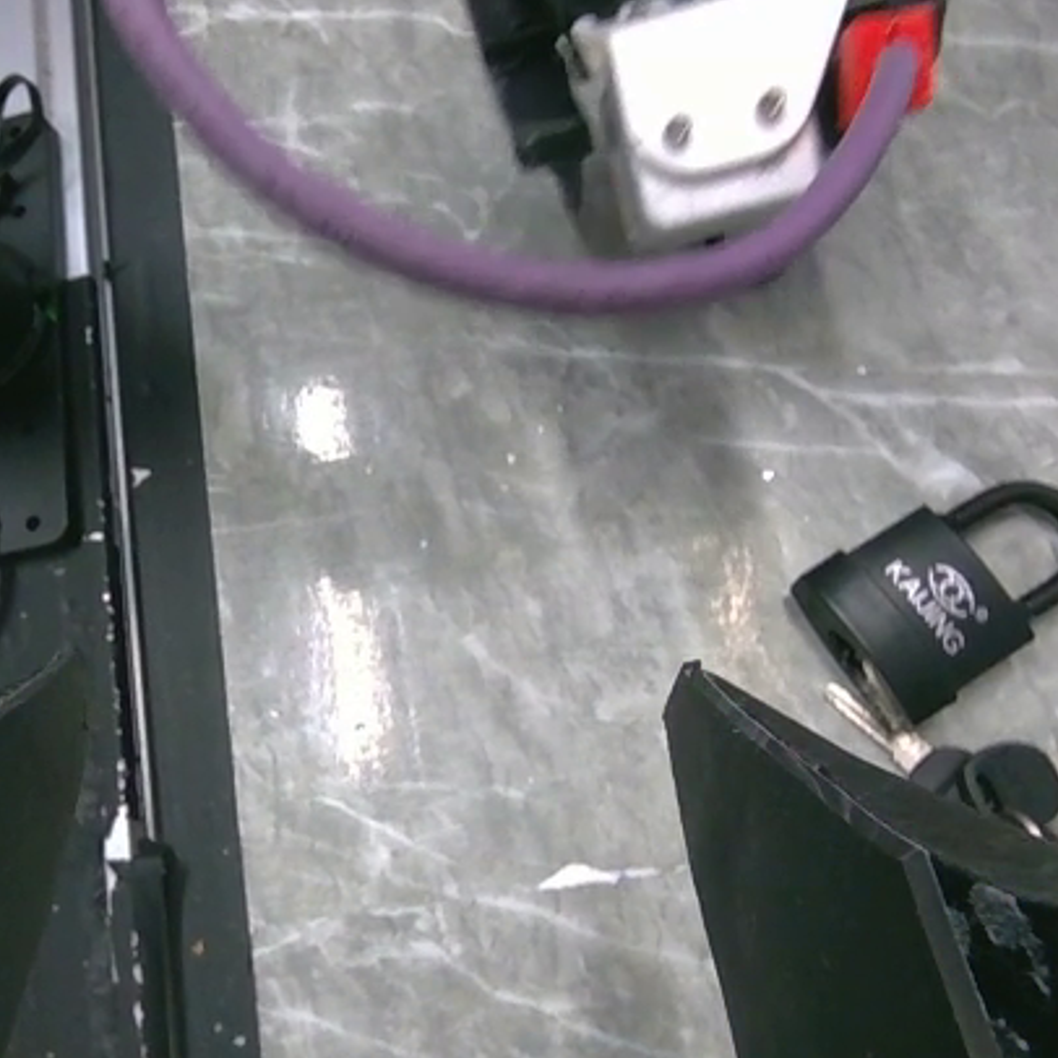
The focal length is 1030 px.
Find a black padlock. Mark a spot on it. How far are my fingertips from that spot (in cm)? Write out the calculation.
Where the fingertips would meet: pixel (373, 695), depth: about 14.9 cm
Black padlock: pixel (908, 611), depth: about 31.1 cm
Ahead = object depth - fingertip depth = 31.1 - 14.9 = 16.2 cm
Right of the fingertips: about 15.7 cm
Down from the fingertips: about -0.5 cm
Distance = sqrt(ahead^2 + right^2 + down^2) = sqrt(16.2^2 + 15.7^2 + (-0.5)^2) = 22.6 cm
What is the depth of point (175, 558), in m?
0.40
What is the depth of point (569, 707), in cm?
35.2
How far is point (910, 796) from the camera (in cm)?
9.5
